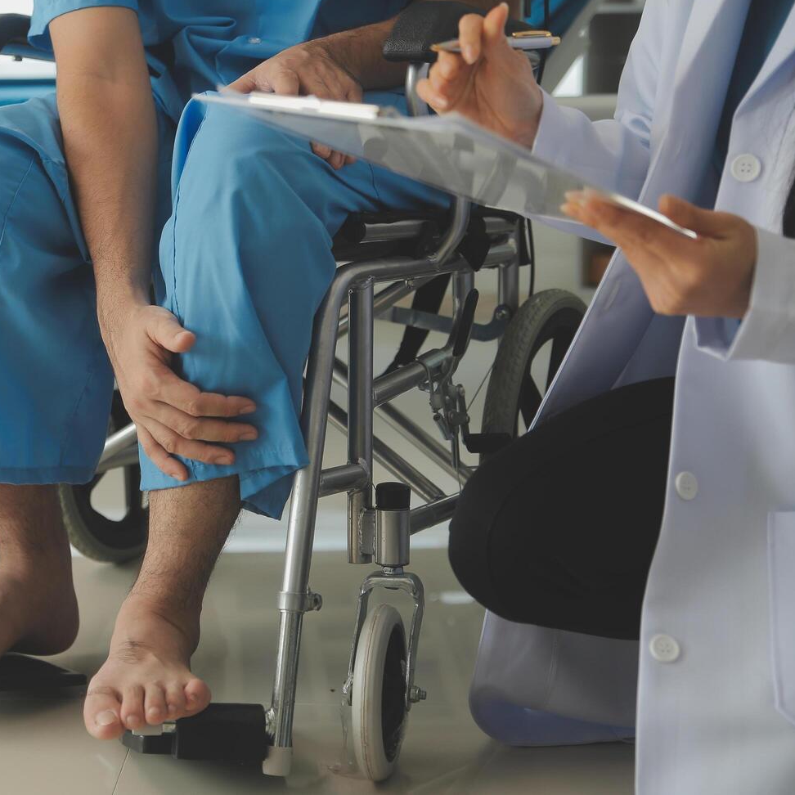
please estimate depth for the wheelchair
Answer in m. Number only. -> 1.8
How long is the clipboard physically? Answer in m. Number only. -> 0.4
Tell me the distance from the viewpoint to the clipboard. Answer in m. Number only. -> 1.3
